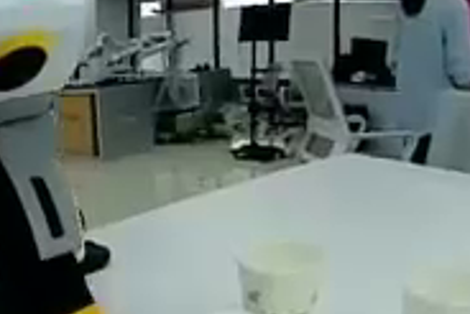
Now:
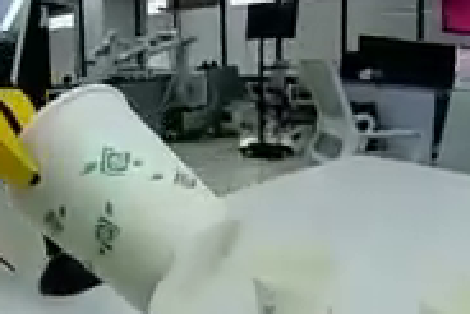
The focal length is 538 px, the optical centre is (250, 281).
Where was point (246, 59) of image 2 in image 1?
[239, 62]
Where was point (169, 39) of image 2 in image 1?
[163, 41]
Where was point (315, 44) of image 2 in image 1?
[308, 46]
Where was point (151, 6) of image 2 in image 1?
[145, 8]
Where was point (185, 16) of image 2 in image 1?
[178, 18]
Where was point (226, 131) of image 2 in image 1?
[218, 133]
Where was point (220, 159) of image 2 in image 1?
[212, 160]
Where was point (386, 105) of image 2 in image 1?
[378, 107]
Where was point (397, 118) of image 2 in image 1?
[388, 120]
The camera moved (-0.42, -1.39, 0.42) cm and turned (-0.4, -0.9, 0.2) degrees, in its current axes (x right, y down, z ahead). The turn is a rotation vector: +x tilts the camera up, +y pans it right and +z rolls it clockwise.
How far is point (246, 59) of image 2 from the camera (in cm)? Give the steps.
Match in image 1: (239, 62)
Lens distortion: too large to triangulate
Estimated depth ≈ 553.8 cm
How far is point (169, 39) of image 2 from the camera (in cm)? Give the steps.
Match in image 1: (163, 41)
Lens distortion: too large to triangulate
Estimated depth ≈ 530.4 cm
